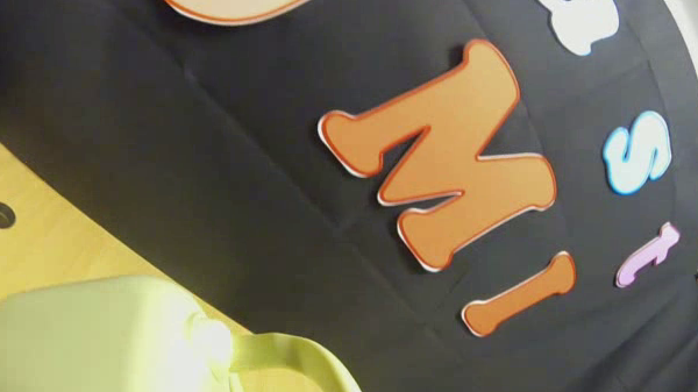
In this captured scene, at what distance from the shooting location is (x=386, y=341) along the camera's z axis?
30.81 inches

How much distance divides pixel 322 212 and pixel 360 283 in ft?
0.643

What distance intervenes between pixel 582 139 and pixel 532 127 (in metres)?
0.128

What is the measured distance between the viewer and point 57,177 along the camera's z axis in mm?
495

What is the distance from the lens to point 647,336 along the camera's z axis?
0.682 m

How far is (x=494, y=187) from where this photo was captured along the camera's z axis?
64.9 centimetres

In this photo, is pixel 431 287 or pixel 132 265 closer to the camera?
pixel 132 265

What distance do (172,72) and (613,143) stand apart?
0.800m

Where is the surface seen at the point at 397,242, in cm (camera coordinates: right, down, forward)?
(8.9, 9.5, 67.6)

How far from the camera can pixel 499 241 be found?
706 mm

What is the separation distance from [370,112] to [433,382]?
2.221 ft

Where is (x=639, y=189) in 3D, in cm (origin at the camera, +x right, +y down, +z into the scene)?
(67.8, -7.6, 69.6)

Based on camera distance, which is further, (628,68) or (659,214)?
(659,214)

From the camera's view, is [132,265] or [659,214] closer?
[132,265]

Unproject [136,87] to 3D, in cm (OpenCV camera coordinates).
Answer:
(-30.2, -20.3, 46.7)

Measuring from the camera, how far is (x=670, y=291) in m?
0.711

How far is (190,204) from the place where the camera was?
1.890 ft

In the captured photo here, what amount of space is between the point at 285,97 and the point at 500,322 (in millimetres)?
671

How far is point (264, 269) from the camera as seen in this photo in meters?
0.660

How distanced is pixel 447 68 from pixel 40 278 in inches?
27.57

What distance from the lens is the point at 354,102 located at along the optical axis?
1.802 feet
